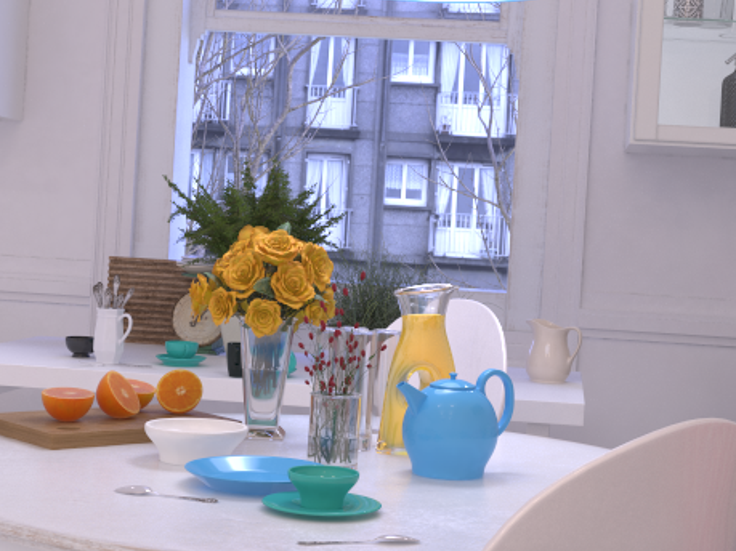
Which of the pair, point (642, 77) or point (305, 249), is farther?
point (642, 77)

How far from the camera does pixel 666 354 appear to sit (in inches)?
160

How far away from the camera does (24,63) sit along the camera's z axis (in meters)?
4.30

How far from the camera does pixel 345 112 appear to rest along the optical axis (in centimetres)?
755

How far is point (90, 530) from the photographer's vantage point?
5.20 ft

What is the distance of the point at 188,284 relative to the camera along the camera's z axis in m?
3.94

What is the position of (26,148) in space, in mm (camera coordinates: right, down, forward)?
(-1026, -385, 4320)

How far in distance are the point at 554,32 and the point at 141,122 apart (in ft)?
4.14

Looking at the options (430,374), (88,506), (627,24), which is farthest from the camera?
(627,24)

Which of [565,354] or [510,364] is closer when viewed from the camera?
[565,354]

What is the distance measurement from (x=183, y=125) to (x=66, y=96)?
36 centimetres

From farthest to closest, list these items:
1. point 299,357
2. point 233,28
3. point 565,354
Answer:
1. point 233,28
2. point 299,357
3. point 565,354

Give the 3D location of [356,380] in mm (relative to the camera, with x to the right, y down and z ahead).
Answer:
(-17, 163, 2219)

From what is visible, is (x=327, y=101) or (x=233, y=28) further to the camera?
(x=327, y=101)

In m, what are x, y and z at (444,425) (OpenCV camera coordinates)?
(0.11, 0.21, 1.99)

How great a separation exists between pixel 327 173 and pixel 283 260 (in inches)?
212

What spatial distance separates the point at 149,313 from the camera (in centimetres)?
396

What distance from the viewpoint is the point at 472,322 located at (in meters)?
2.85

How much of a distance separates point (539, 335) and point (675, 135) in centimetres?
66

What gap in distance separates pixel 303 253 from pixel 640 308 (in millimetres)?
2045

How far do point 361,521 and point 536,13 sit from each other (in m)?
2.69

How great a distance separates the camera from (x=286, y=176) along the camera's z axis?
366cm

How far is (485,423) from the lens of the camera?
2.01 meters
